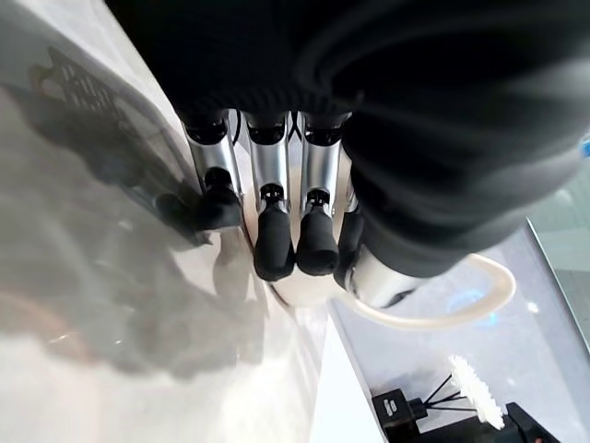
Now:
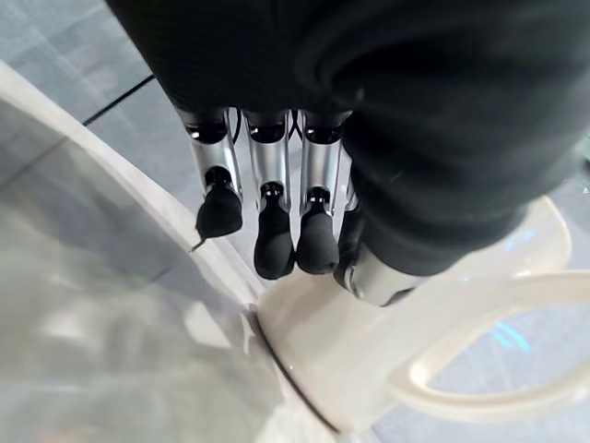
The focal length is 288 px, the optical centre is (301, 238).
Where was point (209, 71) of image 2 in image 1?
on the gripper
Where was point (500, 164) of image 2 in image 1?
on the gripper
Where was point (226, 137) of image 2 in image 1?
on the gripper
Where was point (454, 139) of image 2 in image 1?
on the gripper
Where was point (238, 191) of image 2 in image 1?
on the gripper
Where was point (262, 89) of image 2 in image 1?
on the gripper
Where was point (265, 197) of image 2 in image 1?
on the gripper
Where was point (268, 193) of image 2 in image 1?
on the gripper
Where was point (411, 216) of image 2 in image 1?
on the gripper
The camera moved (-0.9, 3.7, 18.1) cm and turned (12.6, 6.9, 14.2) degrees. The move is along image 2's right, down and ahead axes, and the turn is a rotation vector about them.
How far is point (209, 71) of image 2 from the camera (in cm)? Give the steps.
Match in image 1: it moves with the camera, so can't triangulate
Depth ~ 6.4 cm
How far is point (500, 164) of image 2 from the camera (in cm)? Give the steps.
Match in image 1: it moves with the camera, so can't triangulate
Depth ~ 5.4 cm
